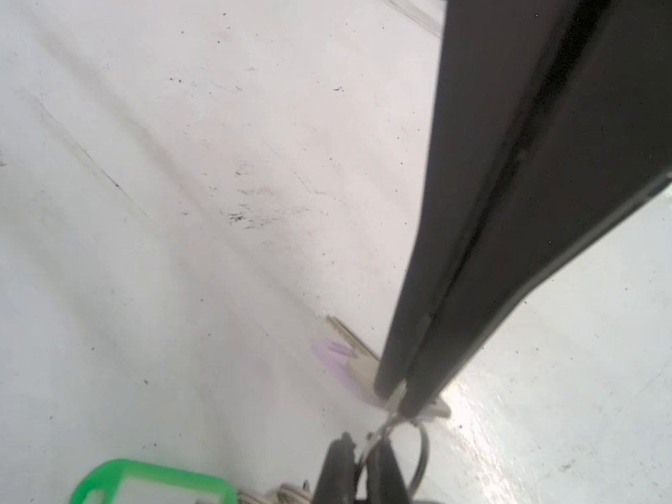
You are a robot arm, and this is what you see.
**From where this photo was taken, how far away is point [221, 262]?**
18.9 cm

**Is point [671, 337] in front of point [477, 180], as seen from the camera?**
no

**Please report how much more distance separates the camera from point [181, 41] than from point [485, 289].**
18.5 cm

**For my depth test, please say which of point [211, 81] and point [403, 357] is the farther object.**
point [211, 81]

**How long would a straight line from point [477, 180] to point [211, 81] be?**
21.3 cm

